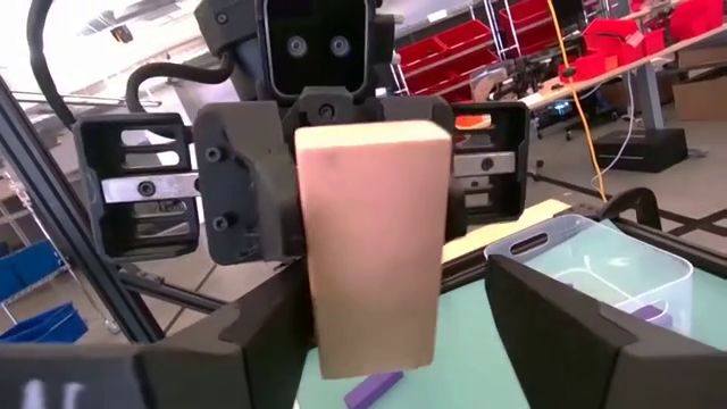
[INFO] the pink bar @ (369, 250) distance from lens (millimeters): 86
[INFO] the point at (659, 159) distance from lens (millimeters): 2411
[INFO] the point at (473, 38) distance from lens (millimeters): 3971
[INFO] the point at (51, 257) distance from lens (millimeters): 2965
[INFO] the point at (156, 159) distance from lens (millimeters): 144
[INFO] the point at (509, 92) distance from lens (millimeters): 2363
